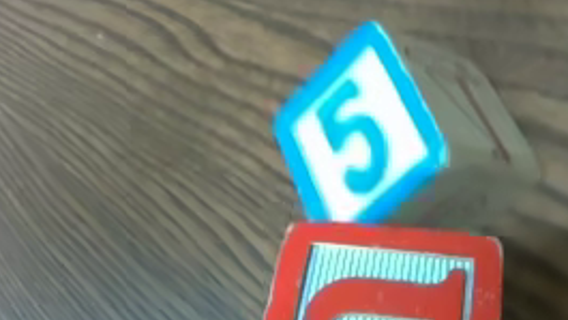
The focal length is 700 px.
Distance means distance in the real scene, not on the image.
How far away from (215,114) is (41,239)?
104 millimetres

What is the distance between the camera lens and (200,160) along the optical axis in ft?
0.657

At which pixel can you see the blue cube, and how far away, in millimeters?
(356, 125), 115 millimeters

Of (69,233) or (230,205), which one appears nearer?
(230,205)

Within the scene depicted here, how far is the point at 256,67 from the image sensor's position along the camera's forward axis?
187mm

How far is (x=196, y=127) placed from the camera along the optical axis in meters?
0.203

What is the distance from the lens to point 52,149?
271mm

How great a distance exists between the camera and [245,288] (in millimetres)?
179

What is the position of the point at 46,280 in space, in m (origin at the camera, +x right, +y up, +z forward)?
(-0.081, -0.042, 0.259)

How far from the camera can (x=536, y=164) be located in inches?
4.77

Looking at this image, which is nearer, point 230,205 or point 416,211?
point 416,211

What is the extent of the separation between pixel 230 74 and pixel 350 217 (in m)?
0.092

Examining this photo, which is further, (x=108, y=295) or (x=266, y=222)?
(x=108, y=295)

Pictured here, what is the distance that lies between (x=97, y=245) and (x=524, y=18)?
0.160m

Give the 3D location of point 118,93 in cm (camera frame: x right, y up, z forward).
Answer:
(-5.3, 2.2, 23.9)

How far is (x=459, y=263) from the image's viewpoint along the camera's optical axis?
91 millimetres

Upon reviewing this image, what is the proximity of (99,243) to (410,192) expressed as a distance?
154mm

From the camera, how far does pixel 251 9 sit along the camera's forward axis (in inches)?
7.54
